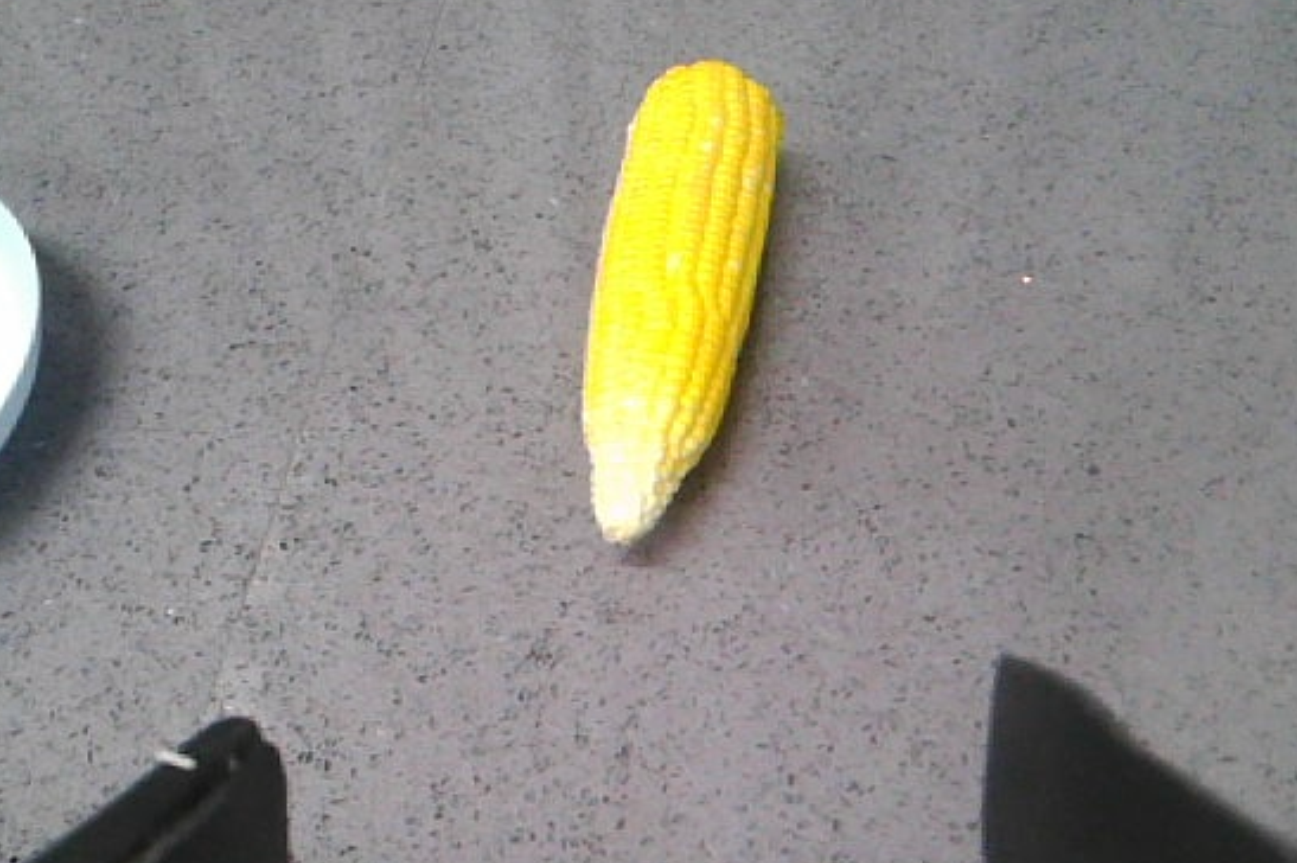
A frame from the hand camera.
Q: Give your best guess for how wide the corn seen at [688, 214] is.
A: 0.045 m
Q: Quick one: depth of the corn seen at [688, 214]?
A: 0.349 m
